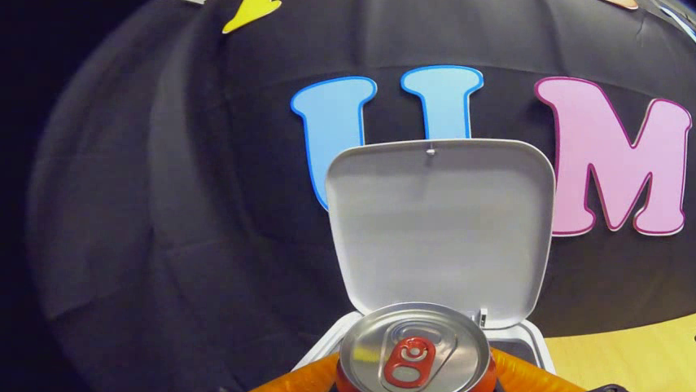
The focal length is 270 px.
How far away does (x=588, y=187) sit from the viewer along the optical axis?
290 millimetres

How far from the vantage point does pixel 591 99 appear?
0.26m

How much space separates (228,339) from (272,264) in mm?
325

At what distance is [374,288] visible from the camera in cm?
24.7

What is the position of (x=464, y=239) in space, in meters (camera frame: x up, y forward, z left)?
(-0.041, 0.202, -0.098)

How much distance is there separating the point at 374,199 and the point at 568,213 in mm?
344

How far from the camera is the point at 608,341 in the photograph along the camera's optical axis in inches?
11.00

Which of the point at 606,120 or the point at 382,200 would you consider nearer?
the point at 382,200

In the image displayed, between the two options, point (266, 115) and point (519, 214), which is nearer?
point (519, 214)

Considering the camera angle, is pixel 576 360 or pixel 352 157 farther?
pixel 576 360

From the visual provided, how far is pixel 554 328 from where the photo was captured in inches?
14.44

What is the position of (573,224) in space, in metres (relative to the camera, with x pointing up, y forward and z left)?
(-0.041, 0.310, -0.368)

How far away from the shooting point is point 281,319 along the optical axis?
2.099ft

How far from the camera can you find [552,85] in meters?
0.29

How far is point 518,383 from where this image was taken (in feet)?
0.21

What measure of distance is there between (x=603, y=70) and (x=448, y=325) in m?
0.53

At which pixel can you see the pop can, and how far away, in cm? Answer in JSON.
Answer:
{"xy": [415, 373], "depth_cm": 7.4}

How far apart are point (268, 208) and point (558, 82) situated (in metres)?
0.62
